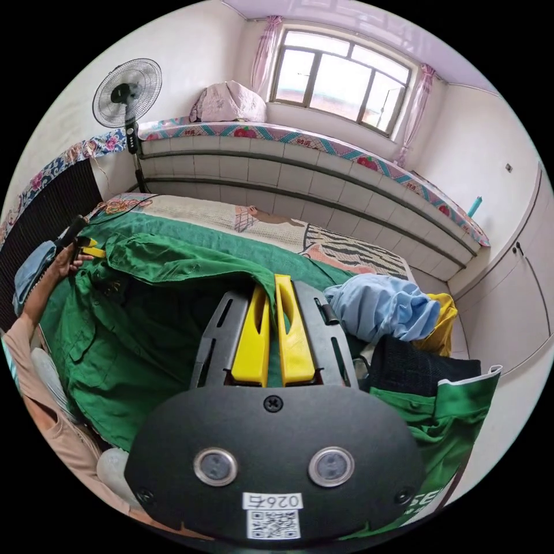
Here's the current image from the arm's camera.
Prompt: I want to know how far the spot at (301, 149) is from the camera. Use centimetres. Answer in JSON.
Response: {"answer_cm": 89.1}

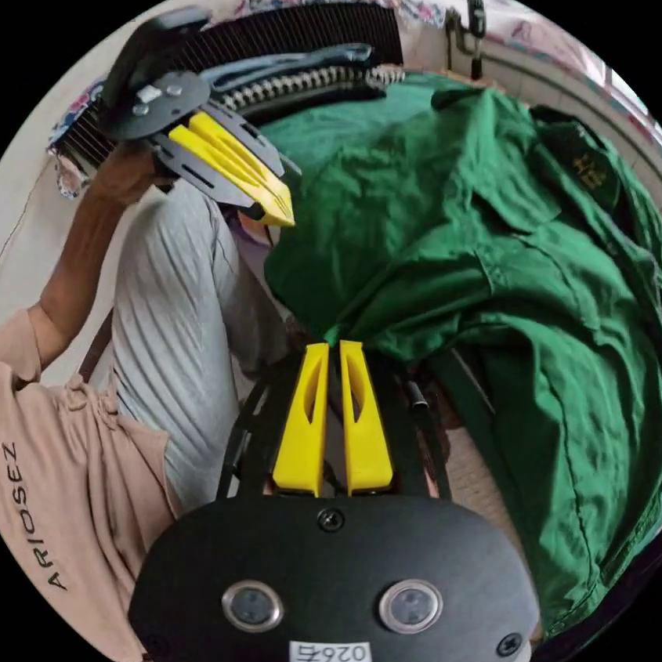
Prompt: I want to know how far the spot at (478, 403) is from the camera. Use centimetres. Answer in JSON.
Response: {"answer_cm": 17.0}

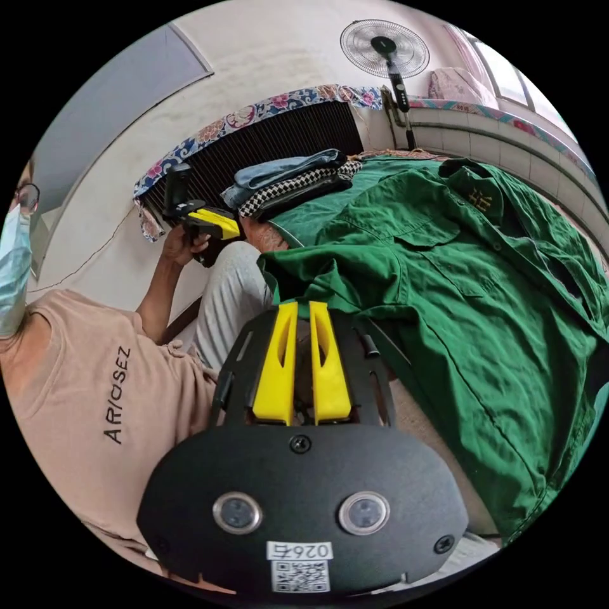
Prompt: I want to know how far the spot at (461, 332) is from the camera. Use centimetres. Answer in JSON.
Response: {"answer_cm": 21.2}

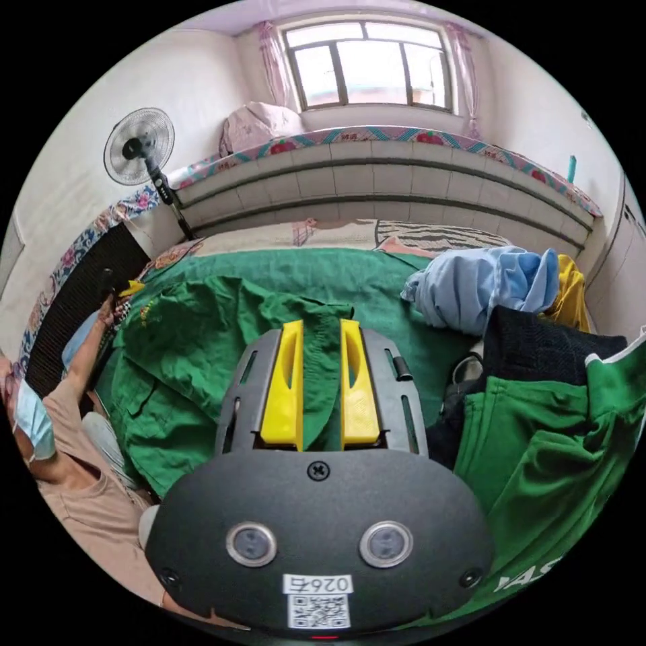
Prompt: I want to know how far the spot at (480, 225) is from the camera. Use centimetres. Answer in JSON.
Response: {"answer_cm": 96.5}

